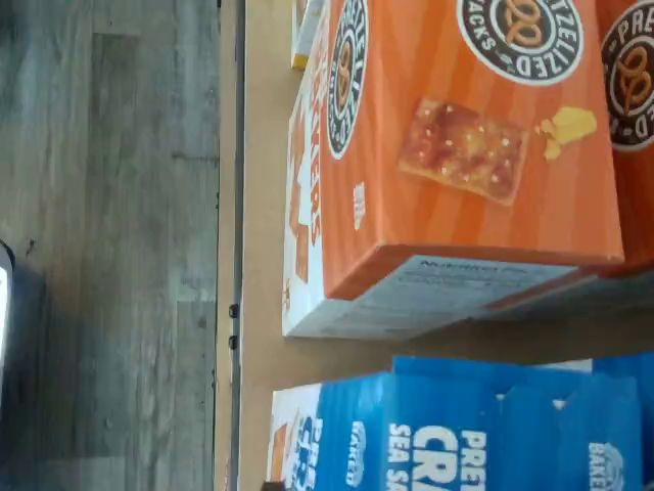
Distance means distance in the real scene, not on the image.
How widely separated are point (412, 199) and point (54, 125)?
1.07 metres

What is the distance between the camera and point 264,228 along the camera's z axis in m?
0.37

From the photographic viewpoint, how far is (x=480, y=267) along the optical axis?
0.18 meters

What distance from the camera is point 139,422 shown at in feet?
3.27

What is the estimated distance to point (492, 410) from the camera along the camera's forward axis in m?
0.15

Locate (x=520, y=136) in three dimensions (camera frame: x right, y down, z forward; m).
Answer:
(0.051, -0.033, 0.171)

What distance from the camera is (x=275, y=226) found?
1.220 feet

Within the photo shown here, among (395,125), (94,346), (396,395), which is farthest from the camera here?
(94,346)

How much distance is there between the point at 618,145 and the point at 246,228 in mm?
209

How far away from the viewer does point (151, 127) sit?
1.12 m

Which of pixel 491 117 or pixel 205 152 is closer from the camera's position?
pixel 491 117

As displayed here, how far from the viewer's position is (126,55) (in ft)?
3.74

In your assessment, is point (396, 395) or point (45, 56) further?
point (45, 56)

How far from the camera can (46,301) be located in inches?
39.75

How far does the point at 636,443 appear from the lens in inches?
6.02

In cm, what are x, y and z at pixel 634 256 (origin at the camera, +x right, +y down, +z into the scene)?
(11.1, 0.0, 23.1)

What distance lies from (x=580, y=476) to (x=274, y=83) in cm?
31.3

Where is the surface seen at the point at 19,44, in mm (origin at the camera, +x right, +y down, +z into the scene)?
(-564, -378, 1105)

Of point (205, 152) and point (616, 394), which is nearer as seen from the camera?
point (616, 394)

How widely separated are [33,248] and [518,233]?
3.348 ft

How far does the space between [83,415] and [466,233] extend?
3.160 ft

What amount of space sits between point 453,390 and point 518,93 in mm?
86

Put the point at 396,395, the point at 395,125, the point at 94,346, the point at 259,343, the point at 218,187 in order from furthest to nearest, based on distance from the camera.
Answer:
the point at 218,187, the point at 94,346, the point at 259,343, the point at 395,125, the point at 396,395
